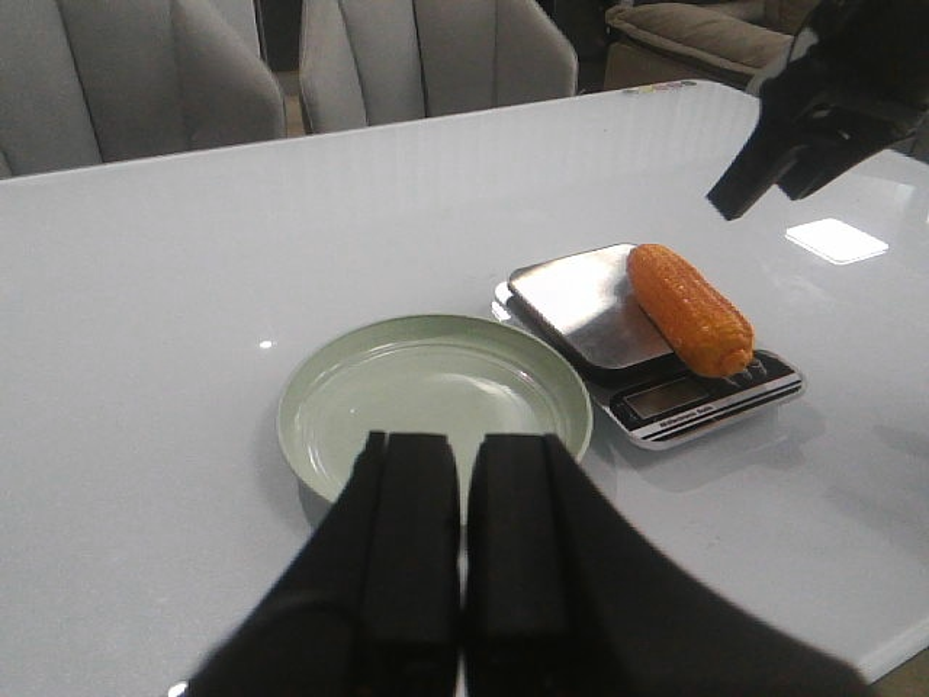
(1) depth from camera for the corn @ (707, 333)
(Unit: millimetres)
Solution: 450 millimetres
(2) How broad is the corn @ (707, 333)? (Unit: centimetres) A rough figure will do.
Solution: 5 centimetres
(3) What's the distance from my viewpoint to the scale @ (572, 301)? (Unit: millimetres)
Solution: 536 millimetres
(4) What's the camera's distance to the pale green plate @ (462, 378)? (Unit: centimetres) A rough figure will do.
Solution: 51 centimetres
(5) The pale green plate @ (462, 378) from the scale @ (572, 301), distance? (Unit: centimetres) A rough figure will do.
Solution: 10 centimetres
